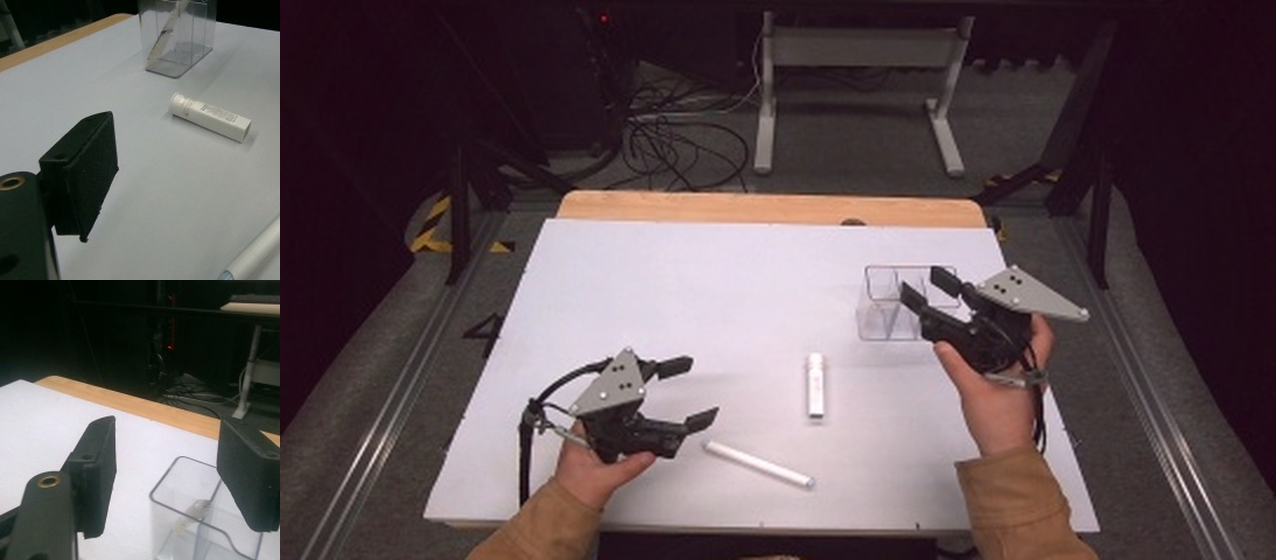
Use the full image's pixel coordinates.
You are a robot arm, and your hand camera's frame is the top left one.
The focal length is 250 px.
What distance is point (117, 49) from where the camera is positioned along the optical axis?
46.0 centimetres

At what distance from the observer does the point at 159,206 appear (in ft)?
0.68

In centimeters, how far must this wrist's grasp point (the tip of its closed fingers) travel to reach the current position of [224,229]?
10.5

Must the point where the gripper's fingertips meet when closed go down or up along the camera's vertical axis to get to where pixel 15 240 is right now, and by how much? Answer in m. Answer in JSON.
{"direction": "down", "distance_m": 0.019}

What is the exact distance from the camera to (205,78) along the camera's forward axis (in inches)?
13.90

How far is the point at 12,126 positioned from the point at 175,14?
0.23 m

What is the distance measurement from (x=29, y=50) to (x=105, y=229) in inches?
17.78

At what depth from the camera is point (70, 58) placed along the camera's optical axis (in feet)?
1.46

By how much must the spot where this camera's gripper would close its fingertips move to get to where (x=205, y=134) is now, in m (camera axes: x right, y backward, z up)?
(0.042, -0.156, 0.008)

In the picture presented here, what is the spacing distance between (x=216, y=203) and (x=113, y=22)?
1.797ft

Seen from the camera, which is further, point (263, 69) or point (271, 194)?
point (263, 69)

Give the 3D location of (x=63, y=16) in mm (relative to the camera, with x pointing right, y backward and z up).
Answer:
(-596, -2142, 983)

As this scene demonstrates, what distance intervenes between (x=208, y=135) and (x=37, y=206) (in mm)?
220

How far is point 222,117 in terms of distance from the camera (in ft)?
0.82

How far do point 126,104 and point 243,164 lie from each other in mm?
164

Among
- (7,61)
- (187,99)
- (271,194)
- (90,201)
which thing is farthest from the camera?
(7,61)

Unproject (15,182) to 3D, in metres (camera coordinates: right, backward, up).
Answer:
(-0.034, -0.077, -0.012)

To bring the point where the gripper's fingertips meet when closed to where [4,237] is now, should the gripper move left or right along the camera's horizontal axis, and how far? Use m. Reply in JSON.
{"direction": "left", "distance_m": 0.056}

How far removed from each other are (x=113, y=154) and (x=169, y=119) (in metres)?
0.19

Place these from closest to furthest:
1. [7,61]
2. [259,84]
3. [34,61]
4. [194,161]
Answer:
[194,161]
[259,84]
[34,61]
[7,61]

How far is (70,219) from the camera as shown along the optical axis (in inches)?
3.16

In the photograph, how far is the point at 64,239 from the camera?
0.649 ft

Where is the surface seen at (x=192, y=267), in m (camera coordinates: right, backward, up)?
(0.035, -0.167, -0.086)

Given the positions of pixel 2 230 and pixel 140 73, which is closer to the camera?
pixel 2 230

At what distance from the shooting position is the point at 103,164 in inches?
3.82

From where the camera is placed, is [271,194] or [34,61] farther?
[34,61]

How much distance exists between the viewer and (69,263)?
184 millimetres
